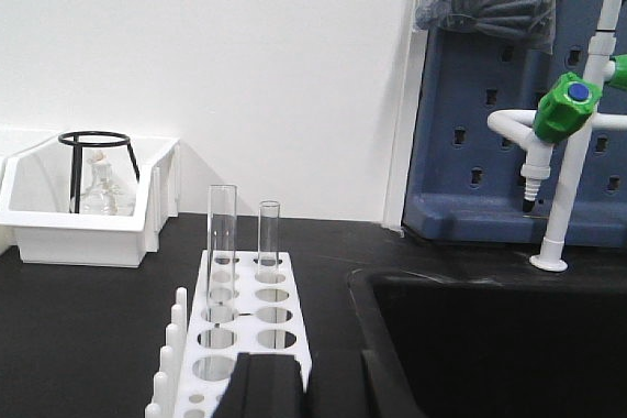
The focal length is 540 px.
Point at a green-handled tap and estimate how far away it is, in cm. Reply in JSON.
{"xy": [568, 105], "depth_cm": 44.0}
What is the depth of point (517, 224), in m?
0.73
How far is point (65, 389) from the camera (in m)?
0.41
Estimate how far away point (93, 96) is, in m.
0.76
